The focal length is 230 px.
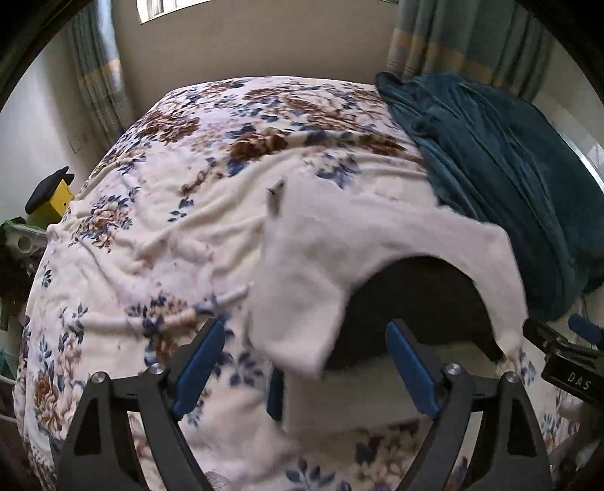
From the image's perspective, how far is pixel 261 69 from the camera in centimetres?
89.0

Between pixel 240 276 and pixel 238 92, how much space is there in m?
0.738

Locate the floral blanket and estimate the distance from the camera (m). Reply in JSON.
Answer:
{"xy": [151, 227], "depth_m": 0.360}

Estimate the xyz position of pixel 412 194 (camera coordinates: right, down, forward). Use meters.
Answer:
(0.234, -0.129, 0.448)

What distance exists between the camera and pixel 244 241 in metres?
0.358

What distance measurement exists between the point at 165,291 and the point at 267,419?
23.0cm

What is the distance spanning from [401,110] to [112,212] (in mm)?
824

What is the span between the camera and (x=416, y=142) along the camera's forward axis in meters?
0.514

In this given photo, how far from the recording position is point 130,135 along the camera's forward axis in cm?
57.5

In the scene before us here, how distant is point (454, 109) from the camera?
46.8 cm

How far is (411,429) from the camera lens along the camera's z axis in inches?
9.24

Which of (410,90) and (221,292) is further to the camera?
(410,90)

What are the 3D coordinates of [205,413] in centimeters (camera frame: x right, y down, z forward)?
(-12.2, 19.8, 22.0)

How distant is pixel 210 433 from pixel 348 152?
58.9 cm

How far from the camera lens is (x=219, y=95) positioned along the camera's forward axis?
0.676m

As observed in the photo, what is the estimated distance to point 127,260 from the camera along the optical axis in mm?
319

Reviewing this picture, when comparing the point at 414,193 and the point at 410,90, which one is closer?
the point at 414,193

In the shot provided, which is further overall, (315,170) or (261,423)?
(315,170)
